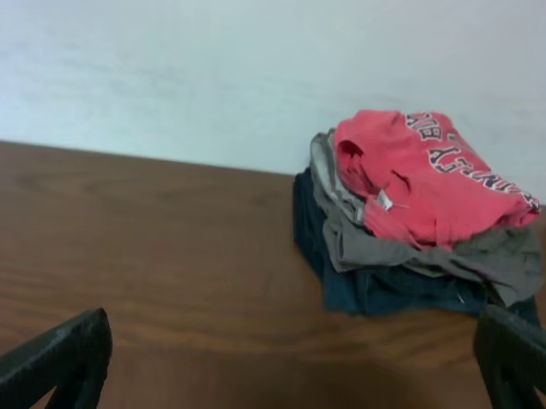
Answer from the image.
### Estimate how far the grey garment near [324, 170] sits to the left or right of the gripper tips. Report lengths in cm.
4.3 cm right

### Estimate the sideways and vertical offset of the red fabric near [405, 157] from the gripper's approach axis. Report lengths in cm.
13.4 cm right, 6.1 cm down

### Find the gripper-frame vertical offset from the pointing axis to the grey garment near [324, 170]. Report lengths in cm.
9.4 cm down

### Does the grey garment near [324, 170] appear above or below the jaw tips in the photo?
above

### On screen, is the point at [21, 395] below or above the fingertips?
below

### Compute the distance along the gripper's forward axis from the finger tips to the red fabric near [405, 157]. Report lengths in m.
around 0.349 m

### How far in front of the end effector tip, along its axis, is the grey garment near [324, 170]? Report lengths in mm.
around 391 mm

